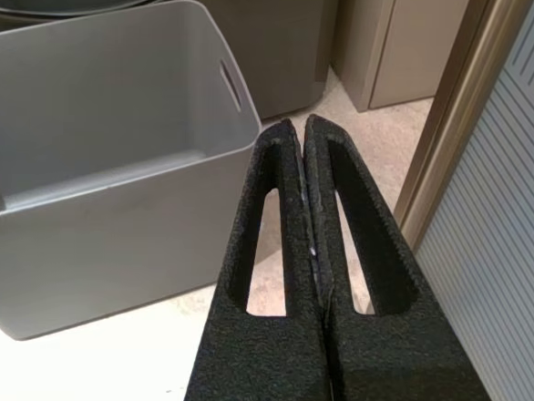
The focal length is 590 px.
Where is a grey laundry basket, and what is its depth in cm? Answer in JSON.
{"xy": [73, 132], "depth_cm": 81.9}
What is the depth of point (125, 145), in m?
0.87
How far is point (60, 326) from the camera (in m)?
0.75
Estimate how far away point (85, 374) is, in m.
0.72
